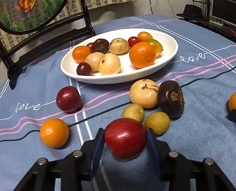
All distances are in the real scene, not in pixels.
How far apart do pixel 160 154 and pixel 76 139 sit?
11.0cm

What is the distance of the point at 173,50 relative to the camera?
20.6 cm

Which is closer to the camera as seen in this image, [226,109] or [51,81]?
[226,109]

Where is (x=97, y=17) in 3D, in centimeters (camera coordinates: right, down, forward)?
(-18.1, -67.8, 90.3)

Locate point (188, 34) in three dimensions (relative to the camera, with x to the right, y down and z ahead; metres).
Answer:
(0.219, -0.195, 0.306)

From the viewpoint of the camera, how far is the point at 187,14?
867 millimetres

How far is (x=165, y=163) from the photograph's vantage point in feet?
0.224

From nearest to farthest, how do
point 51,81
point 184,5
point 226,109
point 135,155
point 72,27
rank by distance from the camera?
1. point 135,155
2. point 226,109
3. point 51,81
4. point 72,27
5. point 184,5

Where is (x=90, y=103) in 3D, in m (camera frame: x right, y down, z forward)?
(-0.042, 0.011, 0.186)

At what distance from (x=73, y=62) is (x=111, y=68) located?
126mm

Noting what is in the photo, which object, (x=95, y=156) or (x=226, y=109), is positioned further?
(x=226, y=109)

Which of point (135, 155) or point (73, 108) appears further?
point (73, 108)

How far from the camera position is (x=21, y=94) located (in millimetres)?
246

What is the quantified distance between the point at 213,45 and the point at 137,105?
30.8 centimetres

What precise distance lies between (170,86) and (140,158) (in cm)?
8.4

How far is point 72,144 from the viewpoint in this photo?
141mm

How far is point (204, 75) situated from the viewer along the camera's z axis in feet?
0.584

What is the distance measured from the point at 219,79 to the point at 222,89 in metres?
0.026

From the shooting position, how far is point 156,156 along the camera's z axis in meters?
0.075

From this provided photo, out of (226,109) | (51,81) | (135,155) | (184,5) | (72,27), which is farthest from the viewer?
(184,5)

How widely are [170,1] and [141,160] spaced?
144.6 cm

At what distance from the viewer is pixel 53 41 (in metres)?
0.367

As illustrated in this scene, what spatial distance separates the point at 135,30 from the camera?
32.3cm
